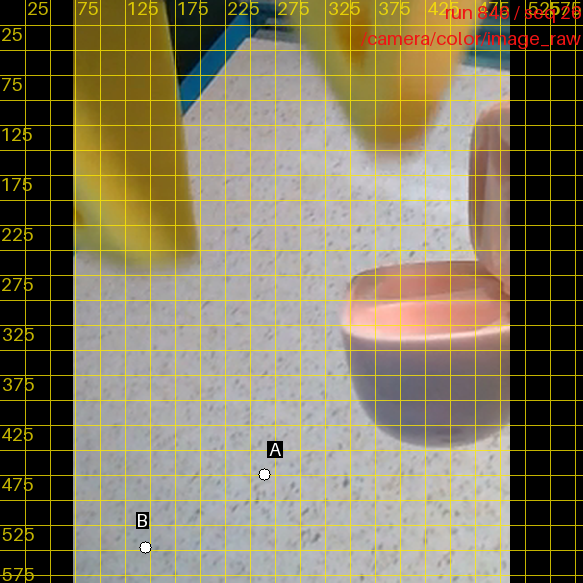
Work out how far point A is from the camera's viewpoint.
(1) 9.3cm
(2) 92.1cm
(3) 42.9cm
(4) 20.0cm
(3) 42.9cm
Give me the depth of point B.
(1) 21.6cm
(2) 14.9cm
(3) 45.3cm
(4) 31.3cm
(3) 45.3cm
